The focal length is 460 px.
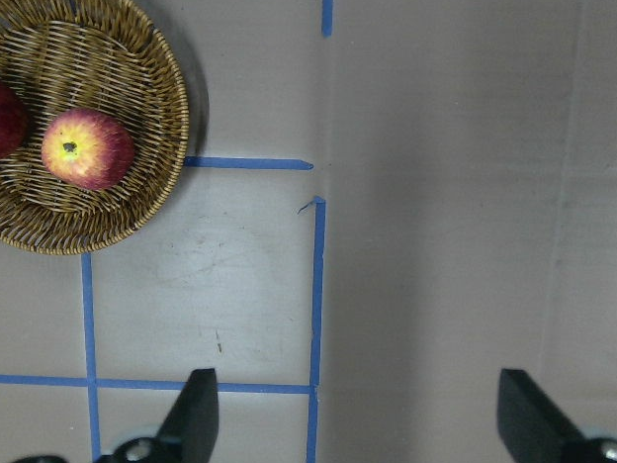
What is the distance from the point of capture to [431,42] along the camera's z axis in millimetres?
430

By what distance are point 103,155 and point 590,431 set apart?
22.15 inches

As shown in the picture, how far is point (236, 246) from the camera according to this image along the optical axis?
46.1 cm

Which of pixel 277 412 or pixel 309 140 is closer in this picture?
pixel 309 140

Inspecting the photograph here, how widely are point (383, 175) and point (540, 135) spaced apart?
0.16 metres

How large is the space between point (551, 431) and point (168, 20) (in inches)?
17.46

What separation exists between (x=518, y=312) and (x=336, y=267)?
0.634 feet

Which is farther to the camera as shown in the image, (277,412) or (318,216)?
(277,412)

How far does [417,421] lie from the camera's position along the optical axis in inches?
19.29

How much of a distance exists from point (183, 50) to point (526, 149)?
0.34 m

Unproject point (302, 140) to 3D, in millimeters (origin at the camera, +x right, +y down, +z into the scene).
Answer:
(-6, -88, 445)

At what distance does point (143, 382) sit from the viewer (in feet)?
1.59

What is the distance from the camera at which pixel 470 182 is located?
44.9 cm

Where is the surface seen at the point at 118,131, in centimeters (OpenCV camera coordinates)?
(-16.3, -8.6, 39.4)

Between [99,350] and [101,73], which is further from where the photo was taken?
[99,350]

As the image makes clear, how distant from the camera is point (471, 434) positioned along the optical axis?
49.2cm

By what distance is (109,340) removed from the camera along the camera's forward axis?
477 mm

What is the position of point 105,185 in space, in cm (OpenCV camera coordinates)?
(-17.9, -4.0, 40.4)

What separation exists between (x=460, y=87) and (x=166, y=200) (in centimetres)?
30.4

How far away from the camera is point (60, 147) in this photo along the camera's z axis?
376 millimetres

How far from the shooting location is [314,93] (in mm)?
437
